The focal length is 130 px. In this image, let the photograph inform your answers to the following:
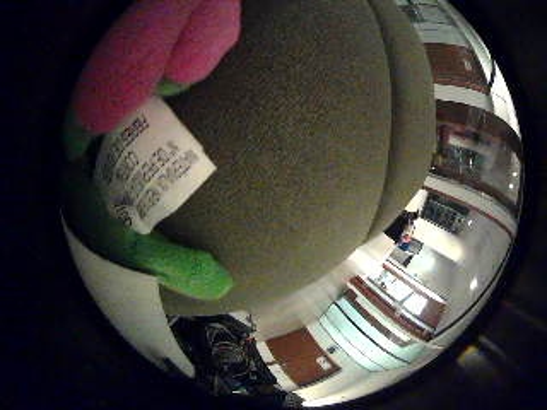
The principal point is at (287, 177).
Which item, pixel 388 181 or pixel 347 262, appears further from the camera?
pixel 347 262

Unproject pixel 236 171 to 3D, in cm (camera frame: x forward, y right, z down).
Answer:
(5.3, -2.3, -0.1)

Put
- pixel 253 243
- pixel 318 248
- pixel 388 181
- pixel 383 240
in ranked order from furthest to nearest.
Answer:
pixel 383 240 → pixel 388 181 → pixel 318 248 → pixel 253 243

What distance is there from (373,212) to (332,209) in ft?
0.279

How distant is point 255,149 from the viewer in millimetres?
54

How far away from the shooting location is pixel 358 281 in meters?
1.420

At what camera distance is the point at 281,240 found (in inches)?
3.04

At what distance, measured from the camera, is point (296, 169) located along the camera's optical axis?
0.066 meters

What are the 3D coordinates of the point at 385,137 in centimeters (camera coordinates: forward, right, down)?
(10.0, 9.1, -3.5)

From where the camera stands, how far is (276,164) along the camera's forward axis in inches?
2.38

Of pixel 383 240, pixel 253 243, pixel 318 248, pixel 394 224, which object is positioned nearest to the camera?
pixel 253 243

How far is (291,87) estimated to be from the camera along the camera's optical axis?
52 mm

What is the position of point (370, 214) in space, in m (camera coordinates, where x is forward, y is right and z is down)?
(0.130, 0.094, 0.046)

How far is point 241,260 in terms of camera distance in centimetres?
6.9

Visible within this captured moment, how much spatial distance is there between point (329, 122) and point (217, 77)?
0.191 feet

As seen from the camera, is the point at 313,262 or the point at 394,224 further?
the point at 394,224

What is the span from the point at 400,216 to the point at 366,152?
181.2cm

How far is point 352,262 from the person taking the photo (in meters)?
1.340

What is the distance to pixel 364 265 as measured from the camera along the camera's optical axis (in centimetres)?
159.6

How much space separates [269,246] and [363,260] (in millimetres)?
2159

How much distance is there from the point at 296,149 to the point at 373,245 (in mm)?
2134

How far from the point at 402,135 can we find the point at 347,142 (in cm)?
11.1

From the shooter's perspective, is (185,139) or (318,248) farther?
(318,248)
